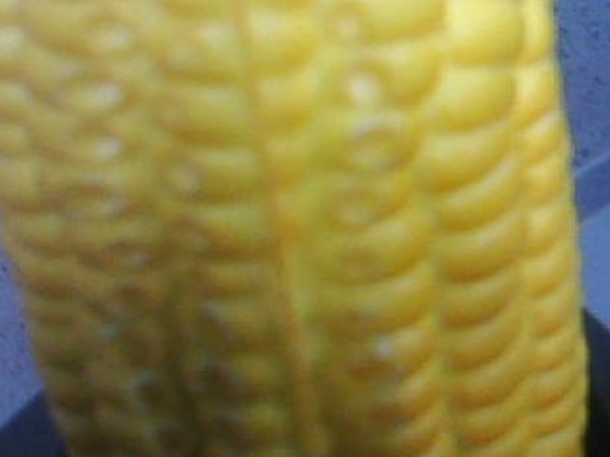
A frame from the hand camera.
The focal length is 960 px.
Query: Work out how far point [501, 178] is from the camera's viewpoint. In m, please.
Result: Maybe 0.074 m.
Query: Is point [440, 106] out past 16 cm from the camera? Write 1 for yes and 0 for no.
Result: 0
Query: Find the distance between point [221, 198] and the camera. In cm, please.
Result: It's roughly 6.9 cm from the lens.
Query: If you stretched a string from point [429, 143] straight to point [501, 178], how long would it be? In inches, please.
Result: Estimated: 0.3 in.
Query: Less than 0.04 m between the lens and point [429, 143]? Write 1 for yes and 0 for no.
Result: 0
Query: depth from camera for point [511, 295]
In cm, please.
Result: It's about 7.8 cm away.
